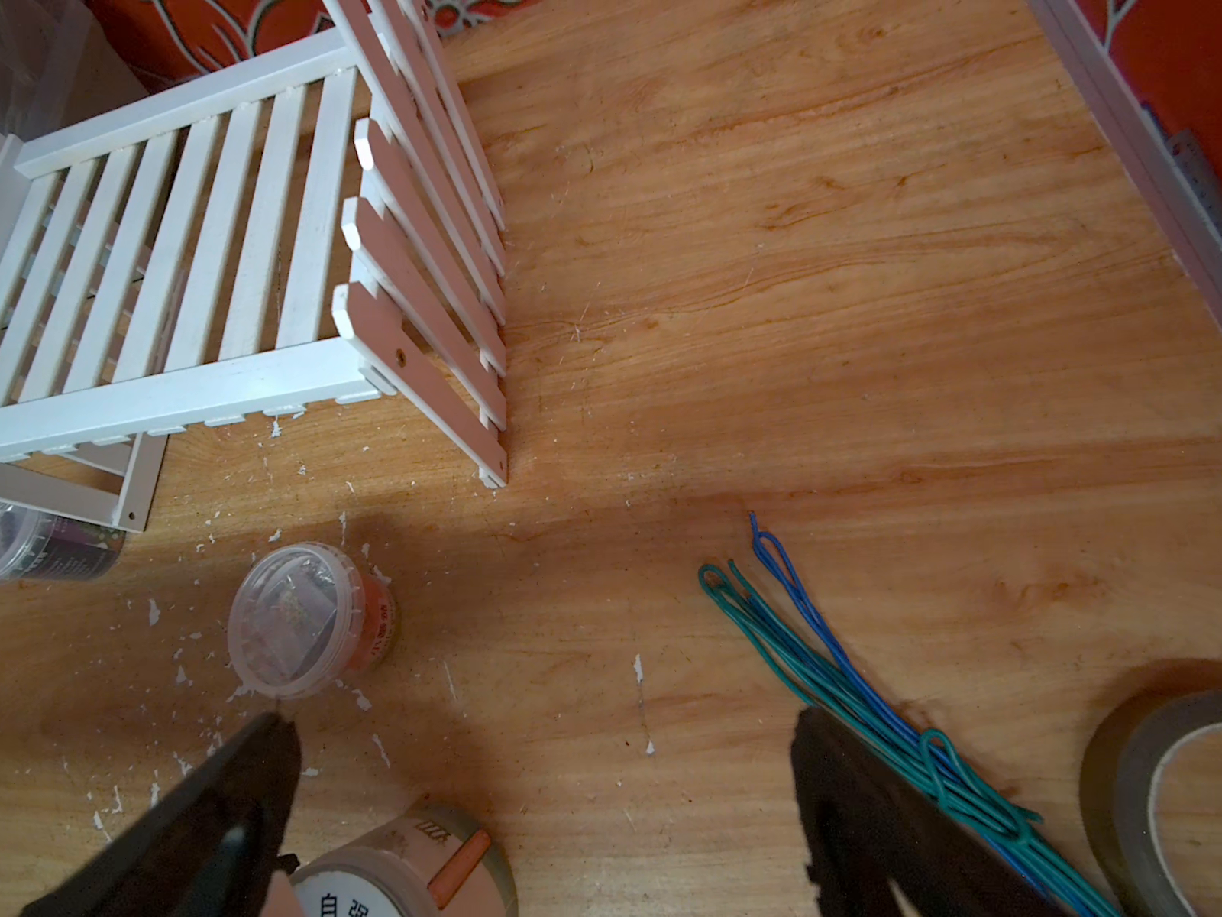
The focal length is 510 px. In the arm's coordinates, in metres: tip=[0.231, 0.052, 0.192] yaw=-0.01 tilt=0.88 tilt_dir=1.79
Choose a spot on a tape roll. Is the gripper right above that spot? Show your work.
Tape roll: at (1143, 733)
Spot straight below the gripper: (636, 696)
Gap right in the picture ≈ 0.191 m
Gap up in the picture ≈ -0.007 m
Picture right, in the arm's axes = (cos(yaw), sin(yaw)) = (cos(-0.01), sin(-0.01)) = (1.000, -0.010)
Picture up, in the arm's axes = (-sin(yaw), cos(yaw)) = (0.010, 1.000)
Move = gap right × picture right + gap up × picture up = 0.191 × (1.000, -0.010) + (-0.007) × (0.010, 1.000) = (0.191, -0.009) m
New position = tip + move = (0.231, 0.052) + (0.191, -0.009) = (0.422, 0.043) m
Distance to move = √(0.191² + (-0.009)²) = 0.191 m
Lined up (within 0.02 m)? 0.191 ≥ 0.02, so no
